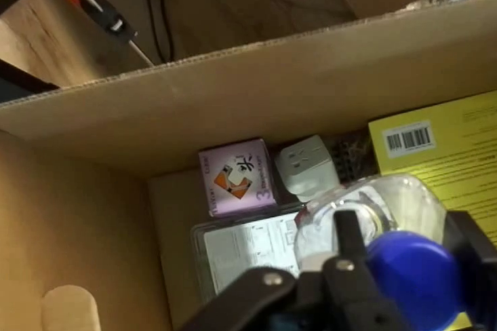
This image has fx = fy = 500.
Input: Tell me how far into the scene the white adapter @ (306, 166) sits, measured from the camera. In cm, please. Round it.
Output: approximately 46 cm
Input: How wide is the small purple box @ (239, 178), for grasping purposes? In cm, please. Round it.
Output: approximately 6 cm
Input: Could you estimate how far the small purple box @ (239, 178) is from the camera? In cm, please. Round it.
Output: approximately 46 cm
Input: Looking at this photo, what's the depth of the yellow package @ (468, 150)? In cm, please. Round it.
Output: approximately 47 cm
